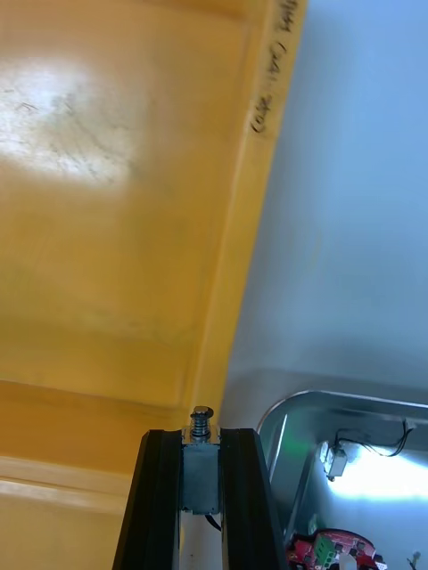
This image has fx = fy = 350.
> what depth is point (254, 401) at
[inches] Tell me briefly.
It's 10.6 inches away.
> what depth is point (235, 127) at
[inches] Tell me briefly.
It's 8.6 inches away.
> what depth is point (70, 248) at
[inches] Tell me briefly.
It's 9.5 inches away.
> what depth is point (36, 466) at
[inches] Tell me briefly.
It's 8.1 inches away.
> what depth is point (137, 408) at
[inches] Tell me briefly.
It's 10.5 inches away.
